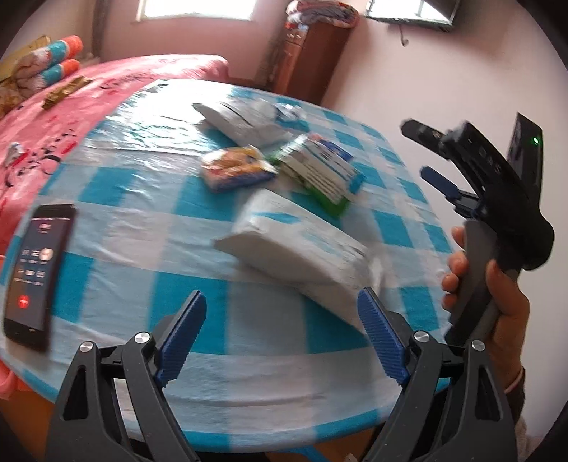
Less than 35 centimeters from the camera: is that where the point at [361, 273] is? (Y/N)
Y
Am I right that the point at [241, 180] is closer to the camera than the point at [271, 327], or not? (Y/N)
N
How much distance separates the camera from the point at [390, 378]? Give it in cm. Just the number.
13.9
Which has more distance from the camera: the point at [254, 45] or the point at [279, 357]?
point at [254, 45]
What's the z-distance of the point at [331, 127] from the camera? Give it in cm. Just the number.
41.5
